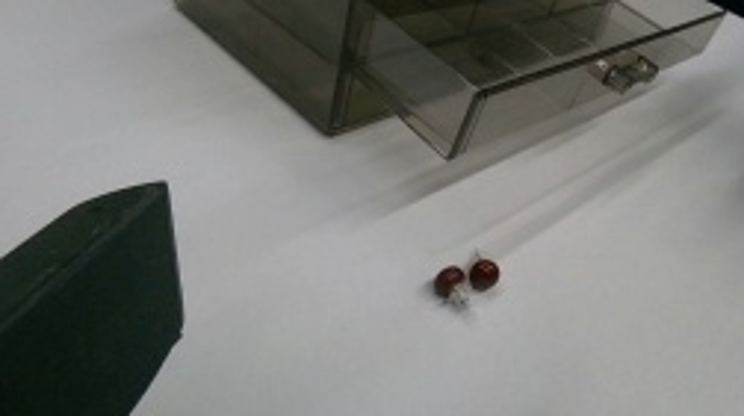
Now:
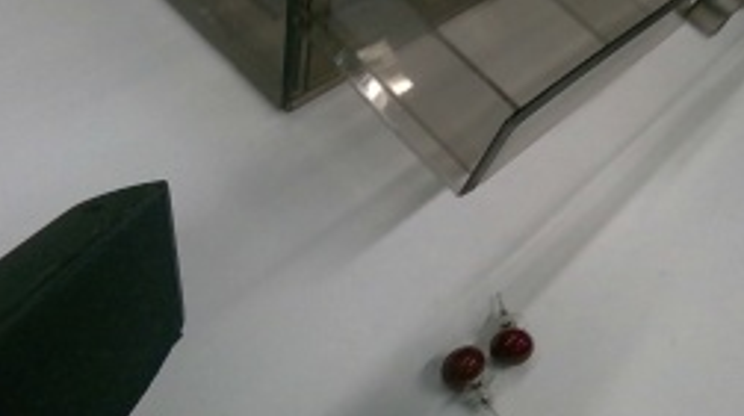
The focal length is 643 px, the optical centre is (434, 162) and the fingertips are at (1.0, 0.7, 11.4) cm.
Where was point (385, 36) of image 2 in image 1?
[403, 66]
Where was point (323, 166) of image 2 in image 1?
[354, 169]
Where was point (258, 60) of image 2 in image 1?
[313, 104]
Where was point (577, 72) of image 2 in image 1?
[521, 80]
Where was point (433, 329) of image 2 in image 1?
[427, 265]
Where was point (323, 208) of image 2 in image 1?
[353, 191]
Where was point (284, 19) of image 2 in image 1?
[336, 65]
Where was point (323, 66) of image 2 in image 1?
[361, 107]
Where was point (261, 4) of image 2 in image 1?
[320, 55]
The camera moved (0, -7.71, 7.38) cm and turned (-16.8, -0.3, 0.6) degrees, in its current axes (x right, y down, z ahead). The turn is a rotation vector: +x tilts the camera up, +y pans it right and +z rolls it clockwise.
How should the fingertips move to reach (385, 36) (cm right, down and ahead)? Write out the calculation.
In image 1: (403, 66)
Lens distortion: small
Without the rotation = (403, 66) rotated by (16.8, 0.3, -0.6) degrees = (401, -141)
Parallax in y = -141 − 36 = -177 px
Pixels from centre = -141 − 162 = -303 px
Depth = (focal length × move down − pixels from centre × move ahead) / parallax = (643 × (-7.71) − (-303) × 7.38) / (-177) = (-4957.53 − (-2236.14)) / (-177) = -2721.39 / (-177) = 15.4 cm
Right of the camera = (x − centre x) × depth / focal length = (385 − 434) × 15.4 / 643 = -1.2 cm
Down from the camera = (y − centre y) × depth / focal length = (36 − 162) × 15.4 / 643 = -3.0 cm
From the fingertips = (right, down, depth) − fingertips = (-1.2, -3.0, 15.4) − (1.0, 0.7, 11.4) = (-2.2, -3.7, 4.0) cm
Is that point where the fingertips would close? no
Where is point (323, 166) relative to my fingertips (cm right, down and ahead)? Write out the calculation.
In image 1: (354, 169)
Lens distortion: small
Without the rotation = (354, 169) rotated by (16.8, 0.3, -0.6) degrees = (353, -24)
Parallax in y = -24 − 166 = -190 px
Pixels from centre = -24 − 162 = -186 px
Depth = (focal length × move down − pixels from centre × move ahead) / parallax = (643 × (-7.71) − (-186) × 7.38) / (-190) = (-4957.53 − (-1372.68)) / (-190) = -3584.85 / (-190) = 18.9 cm
Right of the camera = (x − centre x) × depth / focal length = (323 − 434) × 18.9 / 643 = -3.3 cm
Down from the camera = (y − centre y) × depth / focal length = (166 − 162) × 18.9 / 643 = 0.1 cm
From the fingertips = (right, down, depth) − fingertips = (-3.3, 0.1, 18.9) − (1.0, 0.7, 11.4) = (-4.3, -0.6, 7.5) cm
Is that point where the fingertips would close? no
